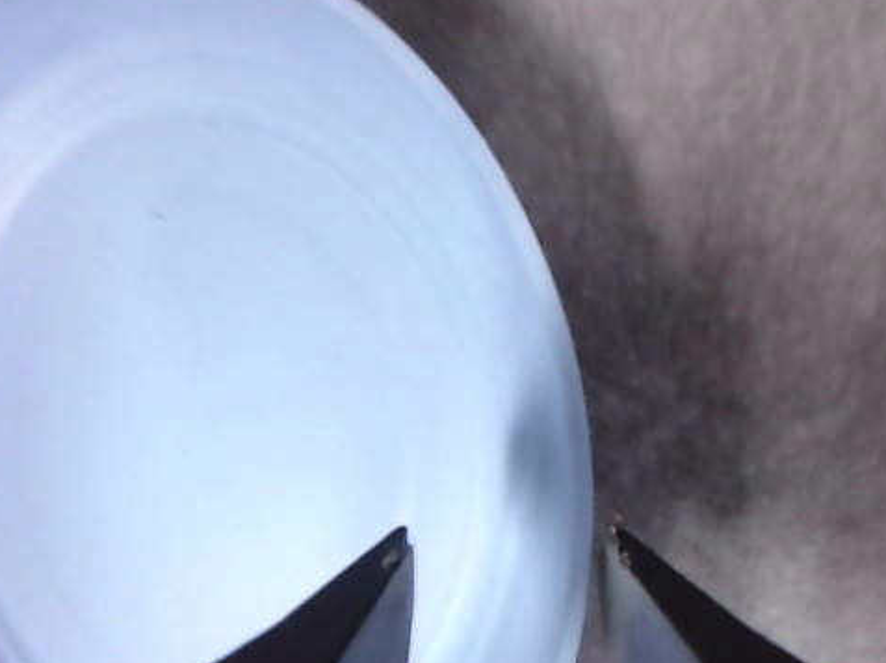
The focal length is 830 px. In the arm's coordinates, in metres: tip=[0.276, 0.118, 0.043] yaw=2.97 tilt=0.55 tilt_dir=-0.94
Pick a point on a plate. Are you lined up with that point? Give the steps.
Plate: pixel (181, 353)
Where the gripper would land: (571, 557)
Error right in the picture: about -0.088 m
Error up in the picture: about 0.037 m
Picture right, in the arm's axes = (cos(yaw), sin(yaw)) = (cos(2.97), sin(2.97)) = (-0.985, 0.171)
Picture up, in the arm's axes = (-sin(yaw), cos(yaw)) = (-0.171, -0.985)
Move = error right * picture right + error up * picture up = -0.088 * (-0.985, 0.171) + 0.037 * (-0.171, -0.985) = (0.080, -0.051) m
Target = tip + move = (0.276, 0.118) + (0.080, -0.051) = (0.356, 0.067) m
Distance to move = sqrt(0.080^2 + (-0.051)^2) = 0.095 m
Lined up (within 0.02 m)? 0.095 >= 0.02, so no
